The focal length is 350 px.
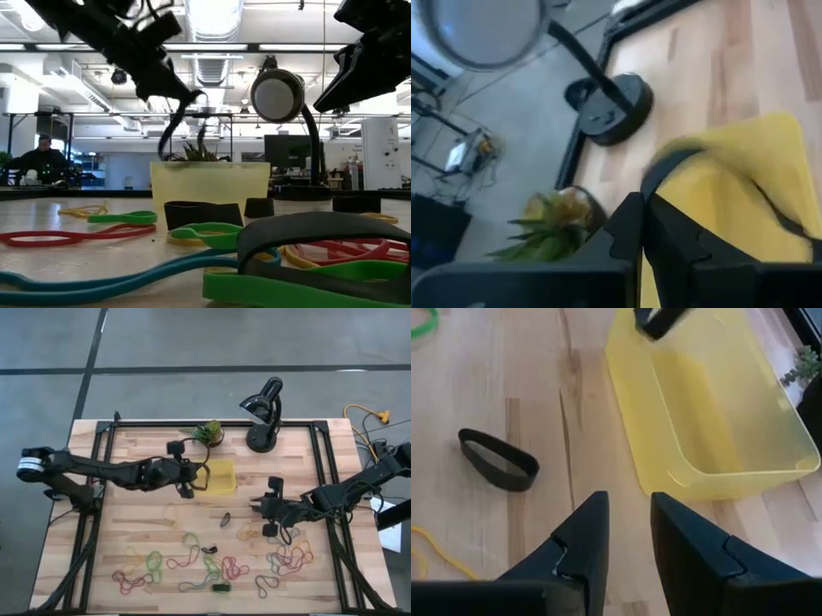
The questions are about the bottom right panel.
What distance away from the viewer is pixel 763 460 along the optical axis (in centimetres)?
30.0

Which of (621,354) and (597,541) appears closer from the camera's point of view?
(597,541)

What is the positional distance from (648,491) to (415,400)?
7.00 inches

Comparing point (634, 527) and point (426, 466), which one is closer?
point (426, 466)

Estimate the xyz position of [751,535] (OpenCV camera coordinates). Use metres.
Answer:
(0.110, 0.059, 0.290)

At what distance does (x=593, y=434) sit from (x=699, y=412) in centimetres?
11.4

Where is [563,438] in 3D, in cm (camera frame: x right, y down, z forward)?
(-4.0, -1.8, 26.7)

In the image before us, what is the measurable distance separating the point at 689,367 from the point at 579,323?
0.120m

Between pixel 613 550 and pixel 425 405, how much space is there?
0.537 feet

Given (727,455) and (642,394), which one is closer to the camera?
(642,394)

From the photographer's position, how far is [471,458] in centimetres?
22.6

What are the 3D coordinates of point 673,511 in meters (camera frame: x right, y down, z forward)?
(0.015, 0.013, 0.092)

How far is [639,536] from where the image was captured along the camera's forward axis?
0.821ft

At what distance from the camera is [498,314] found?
0.993 feet

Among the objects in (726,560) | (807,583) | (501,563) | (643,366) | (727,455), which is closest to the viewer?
(807,583)

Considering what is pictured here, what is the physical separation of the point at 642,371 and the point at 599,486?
90 mm

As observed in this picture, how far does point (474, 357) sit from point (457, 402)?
1.84 inches

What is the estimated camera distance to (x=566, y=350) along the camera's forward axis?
31.2 centimetres

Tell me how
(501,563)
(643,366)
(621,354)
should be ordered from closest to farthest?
(501,563) → (643,366) → (621,354)

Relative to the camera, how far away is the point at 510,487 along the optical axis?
0.747 ft

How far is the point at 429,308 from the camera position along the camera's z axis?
27.6 centimetres

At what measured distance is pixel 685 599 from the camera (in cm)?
8.1

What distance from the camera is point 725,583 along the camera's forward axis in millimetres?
63
